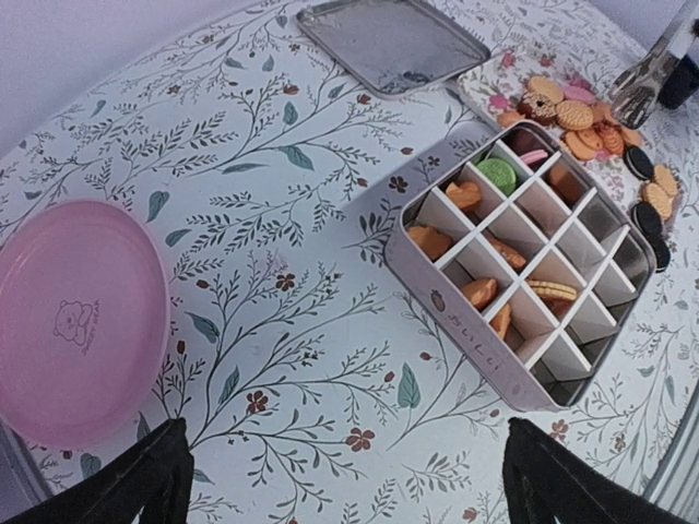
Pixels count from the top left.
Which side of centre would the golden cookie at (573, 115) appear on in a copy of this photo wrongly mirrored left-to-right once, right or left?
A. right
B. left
B
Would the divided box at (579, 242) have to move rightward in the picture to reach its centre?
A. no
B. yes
A
